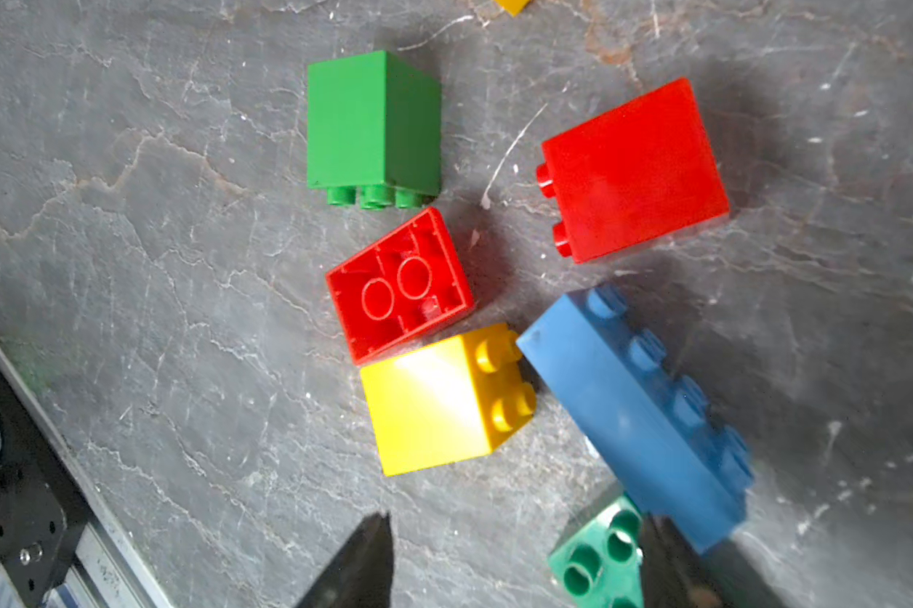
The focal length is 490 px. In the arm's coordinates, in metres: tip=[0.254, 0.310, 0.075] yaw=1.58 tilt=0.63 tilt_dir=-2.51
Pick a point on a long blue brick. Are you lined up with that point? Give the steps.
Long blue brick: pixel (637, 410)
Spot straight below the gripper: (603, 441)
Error right in the image ≈ 0.016 m
Error up in the image ≈ 0.018 m
Image right, in the arm's axes = (cos(yaw), sin(yaw)) = (cos(1.58), sin(1.58)) = (-0.009, 1.000)
Image up, in the arm's axes = (-sin(yaw), cos(yaw)) = (-1.000, -0.009)
Move = error right × image right + error up × image up = 0.016 × (-0.009, 1.000) + 0.018 × (-1.000, -0.009) = (-0.018, 0.016) m
Goal = tip + move = (0.254, 0.310) + (-0.018, 0.016) = (0.236, 0.326) m
Length of the move = √((-0.018)² + 0.016²) = 0.024 m
Lined up (within 0.02 m)? 0.024 ≥ 0.02, so no
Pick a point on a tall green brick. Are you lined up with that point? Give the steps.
Tall green brick: pixel (371, 126)
Spot straight below the gripper: (603, 441)
Error right in the image ≈ -0.064 m
Error up in the image ≈ 0.091 m
Image right, in the arm's axes = (cos(yaw), sin(yaw)) = (cos(1.58), sin(1.58)) = (-0.009, 1.000)
Image up, in the arm's axes = (-sin(yaw), cos(yaw)) = (-1.000, -0.009)
Move = error right × image right + error up × image up = -0.064 × (-0.009, 1.000) + 0.091 × (-1.000, -0.009) = (-0.090, -0.065) m
Goal = tip + move = (0.254, 0.310) + (-0.090, -0.065) = (0.164, 0.245) m
Length of the move = √((-0.090)² + (-0.065)²) = 0.111 m
Lined up (within 0.02 m)? 0.111 ≥ 0.02, so no
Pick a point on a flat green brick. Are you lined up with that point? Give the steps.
Flat green brick: pixel (594, 566)
Spot straight below the gripper: (603, 441)
Error right in the image ≈ 0.003 m
Error up in the image ≈ -0.025 m
Image right, in the arm's axes = (cos(yaw), sin(yaw)) = (cos(1.58), sin(1.58)) = (-0.009, 1.000)
Image up, in the arm's axes = (-sin(yaw), cos(yaw)) = (-1.000, -0.009)
Move = error right × image right + error up × image up = 0.003 × (-0.009, 1.000) + (-0.025) × (-1.000, -0.009) = (0.025, 0.003) m
Goal = tip + move = (0.254, 0.310) + (0.025, 0.003) = (0.279, 0.313) m
Length of the move = √(0.025² + 0.003²) = 0.025 m
Lined up (within 0.02 m)? 0.025 ≥ 0.02, so no
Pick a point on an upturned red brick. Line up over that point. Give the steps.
Upturned red brick: pixel (397, 283)
Spot straight below the gripper: (603, 441)
Error right in the image ≈ -0.064 m
Error up in the image ≈ 0.046 m
Image right, in the arm's axes = (cos(yaw), sin(yaw)) = (cos(1.58), sin(1.58)) = (-0.009, 1.000)
Image up, in the arm's axes = (-sin(yaw), cos(yaw)) = (-1.000, -0.009)
Move = error right × image right + error up × image up = -0.064 × (-0.009, 1.000) + 0.046 × (-1.000, -0.009) = (-0.045, -0.064) m
Goal = tip + move = (0.254, 0.310) + (-0.045, -0.064) = (0.209, 0.246) m
Length of the move = √((-0.045)² + (-0.064)²) = 0.078 m
Lined up before moving (within 0.02 m)? 0.078 ≥ 0.02, so no
